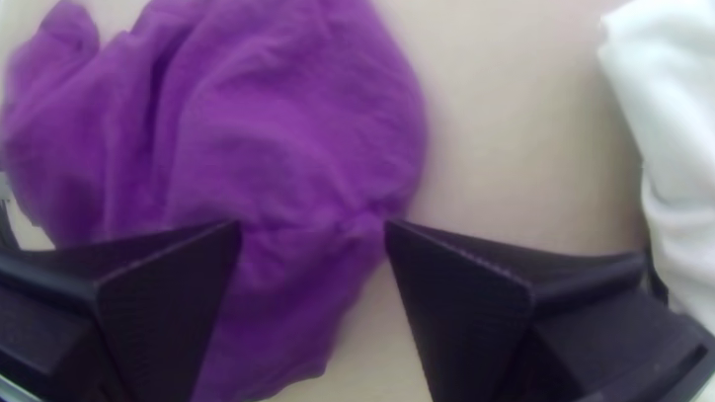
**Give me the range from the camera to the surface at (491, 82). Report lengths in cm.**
14.0 cm.

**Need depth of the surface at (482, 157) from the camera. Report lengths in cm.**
14.8 cm.

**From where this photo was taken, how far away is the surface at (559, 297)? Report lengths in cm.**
4.6 cm.

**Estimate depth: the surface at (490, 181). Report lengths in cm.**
14.9 cm.

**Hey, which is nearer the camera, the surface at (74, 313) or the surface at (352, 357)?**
The surface at (74, 313).

